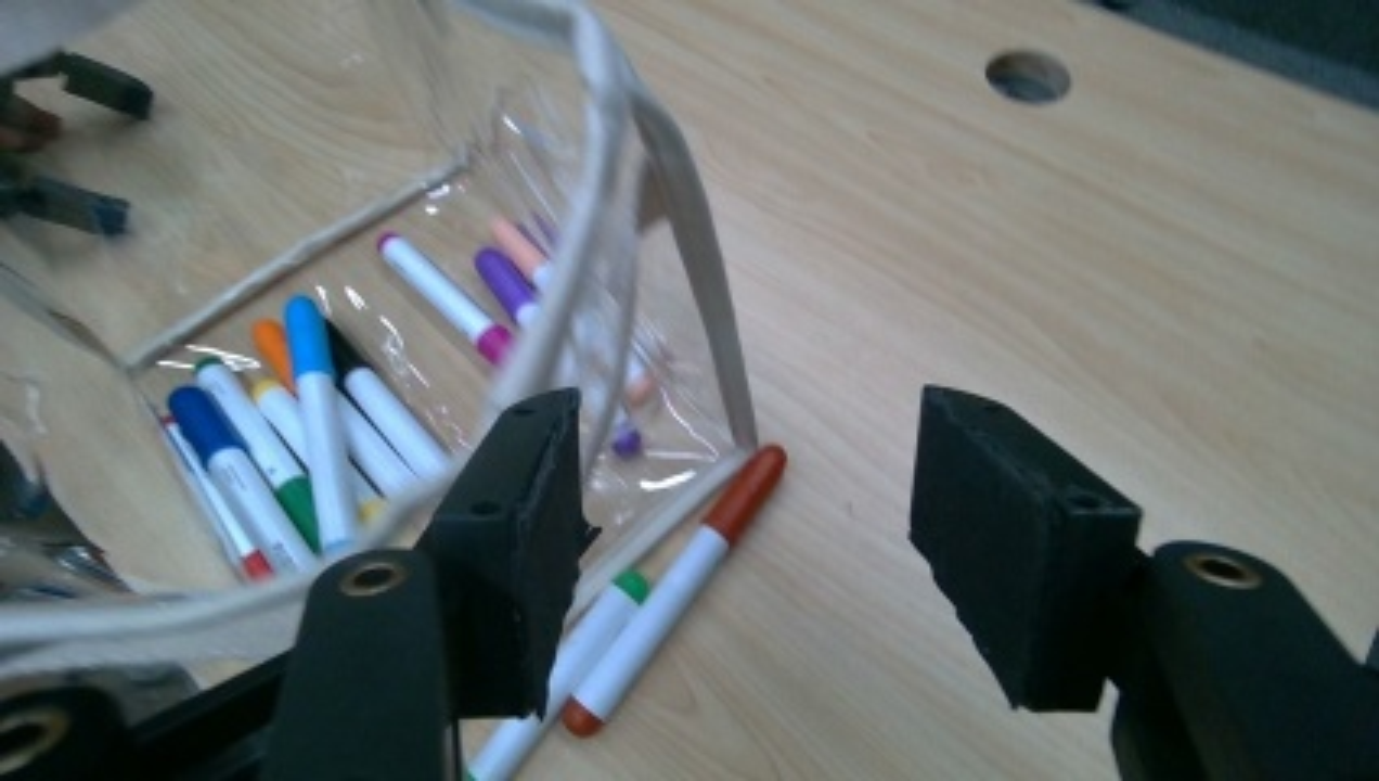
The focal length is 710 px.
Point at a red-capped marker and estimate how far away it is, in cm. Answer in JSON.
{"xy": [596, 698], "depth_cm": 25.2}
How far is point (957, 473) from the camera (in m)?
0.089
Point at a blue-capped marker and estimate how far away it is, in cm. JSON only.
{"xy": [313, 372], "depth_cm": 30.2}
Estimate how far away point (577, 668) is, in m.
0.258
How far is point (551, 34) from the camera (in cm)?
13.1
